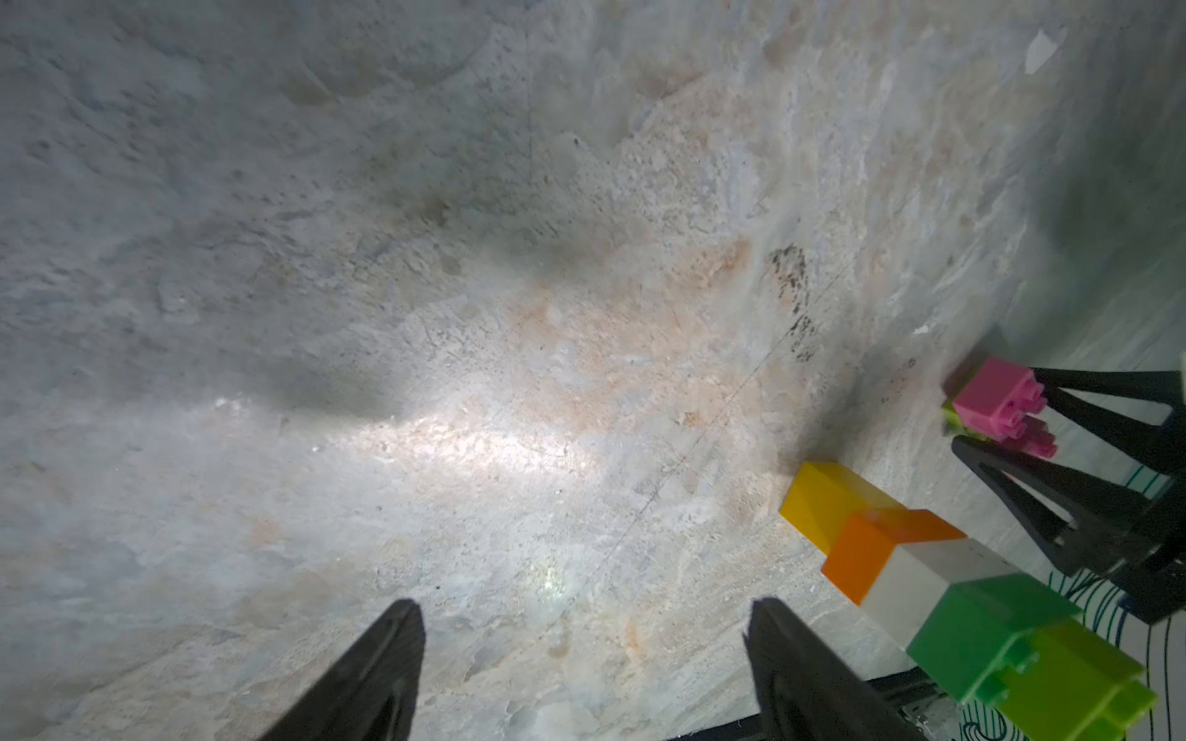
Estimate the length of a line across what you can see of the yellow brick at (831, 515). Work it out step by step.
True span ~ 4.0 cm
Endpoints: (812, 542), (859, 476)
Span in pixels = sqrt((859 - 812)**2 + (542 - 476)**2) = 81 px
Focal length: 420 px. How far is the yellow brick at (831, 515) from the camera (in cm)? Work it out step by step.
Depth = focal length * true span / span in pixels = 420 * 4.0 / 81 = 20.7 cm
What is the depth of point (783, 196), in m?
0.151
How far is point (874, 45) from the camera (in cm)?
14.2
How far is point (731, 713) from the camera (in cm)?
30.8
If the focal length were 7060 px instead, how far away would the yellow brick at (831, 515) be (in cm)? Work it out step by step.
Depth = focal length * true span / span in pixels = 7060 * 4.0 / 81 = 348.6 cm
